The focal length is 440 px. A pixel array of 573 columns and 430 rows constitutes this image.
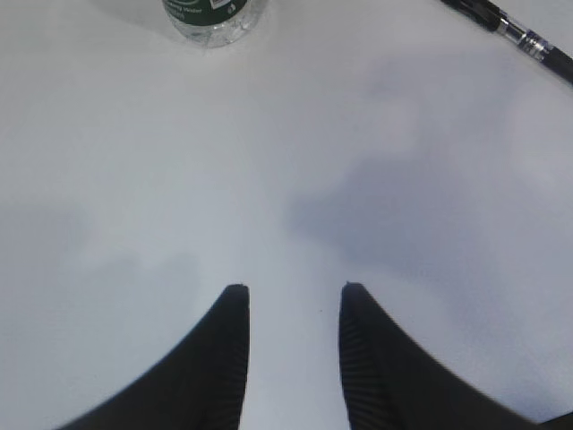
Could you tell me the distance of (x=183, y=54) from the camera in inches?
11.95

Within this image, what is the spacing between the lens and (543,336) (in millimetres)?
245

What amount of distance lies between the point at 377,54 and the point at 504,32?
8.3 centimetres

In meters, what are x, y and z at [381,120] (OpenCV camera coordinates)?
(0.061, -0.051, 0.282)

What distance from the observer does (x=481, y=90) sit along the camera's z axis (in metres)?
0.284

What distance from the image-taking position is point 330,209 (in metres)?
0.270

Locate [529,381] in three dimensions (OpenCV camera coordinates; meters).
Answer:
(0.131, 0.098, 0.240)

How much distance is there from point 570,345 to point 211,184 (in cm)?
22.5

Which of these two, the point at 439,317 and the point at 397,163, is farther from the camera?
the point at 397,163

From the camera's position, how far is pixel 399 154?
0.276m

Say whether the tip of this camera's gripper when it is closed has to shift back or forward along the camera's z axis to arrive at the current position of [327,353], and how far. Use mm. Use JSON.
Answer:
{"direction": "forward", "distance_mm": 129}

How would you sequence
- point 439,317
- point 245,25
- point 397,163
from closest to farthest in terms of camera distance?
point 439,317, point 397,163, point 245,25

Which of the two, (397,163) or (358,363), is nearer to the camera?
(358,363)

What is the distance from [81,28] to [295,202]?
0.198m

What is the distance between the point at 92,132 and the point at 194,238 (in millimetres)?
101

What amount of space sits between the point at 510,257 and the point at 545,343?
49 mm

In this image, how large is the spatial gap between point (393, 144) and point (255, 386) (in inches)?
6.52

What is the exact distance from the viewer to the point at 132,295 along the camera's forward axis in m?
0.264

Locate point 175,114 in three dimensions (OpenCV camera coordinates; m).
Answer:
(-0.074, -0.057, 0.292)

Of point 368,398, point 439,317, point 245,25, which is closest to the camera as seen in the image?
point 368,398

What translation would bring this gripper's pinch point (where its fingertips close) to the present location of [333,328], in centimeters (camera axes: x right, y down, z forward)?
(2.4, 4.1, 13.2)

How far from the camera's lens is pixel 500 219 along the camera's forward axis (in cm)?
26.2

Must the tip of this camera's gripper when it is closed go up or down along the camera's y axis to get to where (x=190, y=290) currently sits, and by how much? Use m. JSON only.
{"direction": "down", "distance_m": 0.022}

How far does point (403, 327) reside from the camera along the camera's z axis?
9.86 inches

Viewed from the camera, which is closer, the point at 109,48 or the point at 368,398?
the point at 368,398

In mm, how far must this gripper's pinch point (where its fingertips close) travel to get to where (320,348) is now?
141

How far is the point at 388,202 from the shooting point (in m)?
0.269
